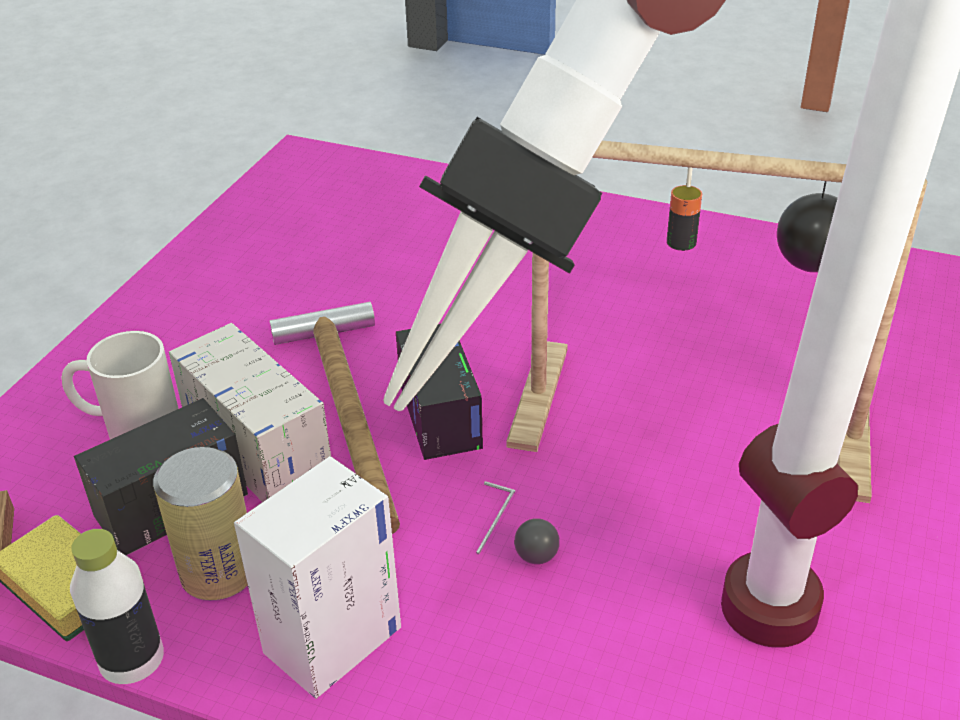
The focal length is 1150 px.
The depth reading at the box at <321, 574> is 82 centimeters.
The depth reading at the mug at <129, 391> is 106 centimeters.
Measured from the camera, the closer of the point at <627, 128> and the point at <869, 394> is the point at <869, 394>.
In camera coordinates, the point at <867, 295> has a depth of 72 centimeters.
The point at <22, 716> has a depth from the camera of 188 centimeters.
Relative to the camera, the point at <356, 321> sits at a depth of 124 centimeters.
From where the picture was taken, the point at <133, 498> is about 98 centimeters away.
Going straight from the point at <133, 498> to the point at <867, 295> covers 62 centimeters.
